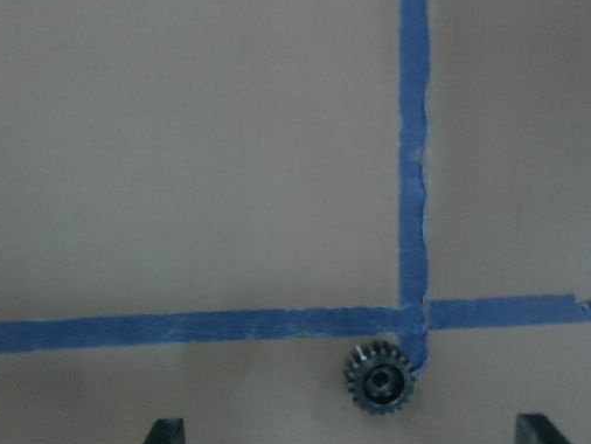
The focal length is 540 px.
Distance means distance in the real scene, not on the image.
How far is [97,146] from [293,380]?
94mm

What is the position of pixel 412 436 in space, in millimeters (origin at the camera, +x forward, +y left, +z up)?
(175, -38, -70)

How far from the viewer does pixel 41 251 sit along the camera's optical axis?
0.538 feet

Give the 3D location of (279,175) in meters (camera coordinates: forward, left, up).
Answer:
(0.165, 0.005, 0.014)

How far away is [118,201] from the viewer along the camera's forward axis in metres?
0.164

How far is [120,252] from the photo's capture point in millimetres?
165

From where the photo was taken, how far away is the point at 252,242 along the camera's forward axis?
0.166 metres

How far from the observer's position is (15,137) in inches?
6.32

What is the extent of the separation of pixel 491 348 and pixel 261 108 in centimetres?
10.6

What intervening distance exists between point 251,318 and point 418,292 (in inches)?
2.10

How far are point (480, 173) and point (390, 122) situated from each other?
3.3 centimetres

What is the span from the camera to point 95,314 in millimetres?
166

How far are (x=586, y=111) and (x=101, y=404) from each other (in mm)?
177

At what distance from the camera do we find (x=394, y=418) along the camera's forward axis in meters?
0.174

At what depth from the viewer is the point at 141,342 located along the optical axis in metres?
0.168

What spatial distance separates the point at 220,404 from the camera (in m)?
0.171

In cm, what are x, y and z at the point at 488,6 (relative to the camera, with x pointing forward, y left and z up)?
(16.3, -5.8, 6.5)

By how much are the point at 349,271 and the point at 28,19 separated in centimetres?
12.0
